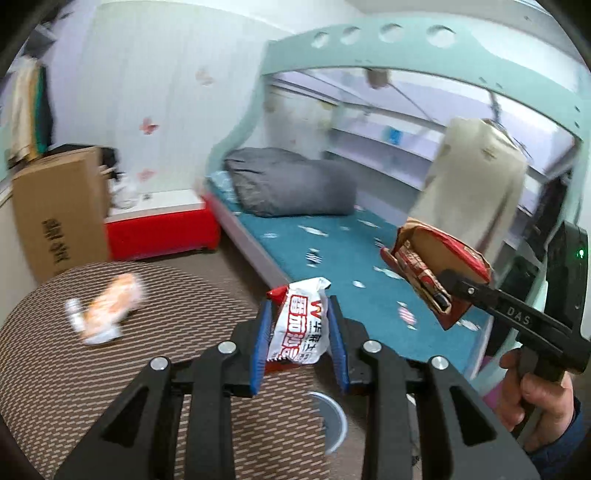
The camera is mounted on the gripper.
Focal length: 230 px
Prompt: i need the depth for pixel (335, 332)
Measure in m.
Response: 0.090 m

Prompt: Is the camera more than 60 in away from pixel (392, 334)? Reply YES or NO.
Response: NO

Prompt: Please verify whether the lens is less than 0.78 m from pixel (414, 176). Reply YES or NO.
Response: NO

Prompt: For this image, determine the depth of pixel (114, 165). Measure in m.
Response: 1.016 m

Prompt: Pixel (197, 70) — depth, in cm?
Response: 109.7 cm

